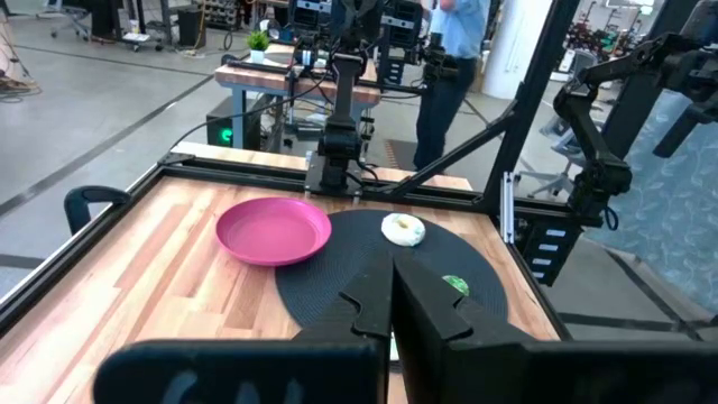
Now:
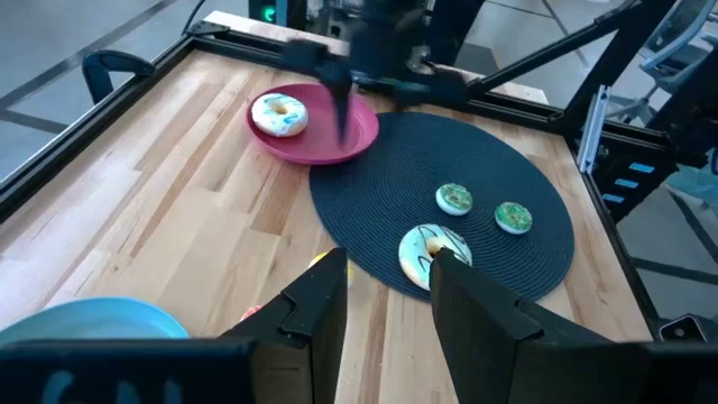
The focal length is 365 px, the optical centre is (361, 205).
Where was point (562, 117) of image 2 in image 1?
[483, 199]
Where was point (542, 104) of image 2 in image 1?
[465, 191]
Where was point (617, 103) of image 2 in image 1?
[544, 179]
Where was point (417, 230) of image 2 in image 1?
hidden
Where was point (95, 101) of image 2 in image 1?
[73, 231]
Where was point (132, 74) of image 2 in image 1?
[110, 203]
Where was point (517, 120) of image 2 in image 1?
[447, 206]
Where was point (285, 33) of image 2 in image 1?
[243, 154]
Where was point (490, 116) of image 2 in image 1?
[424, 205]
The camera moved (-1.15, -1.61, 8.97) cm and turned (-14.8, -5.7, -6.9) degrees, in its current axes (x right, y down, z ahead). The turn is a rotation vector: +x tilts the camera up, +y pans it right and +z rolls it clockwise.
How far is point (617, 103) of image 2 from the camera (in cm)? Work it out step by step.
In image 1: (544, 179)
Lens distortion: small
With the camera's turn undone = (544, 179) rotated by (14.8, 5.7, 6.9) degrees = (610, 103)
Parallax in x = 610 − 617 = -7 px, too small to triangulate
Depth ≈ 273.6 cm
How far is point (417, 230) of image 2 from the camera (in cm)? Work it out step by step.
In image 1: hidden, so can't triangulate
Depth ≈ 42.7 cm
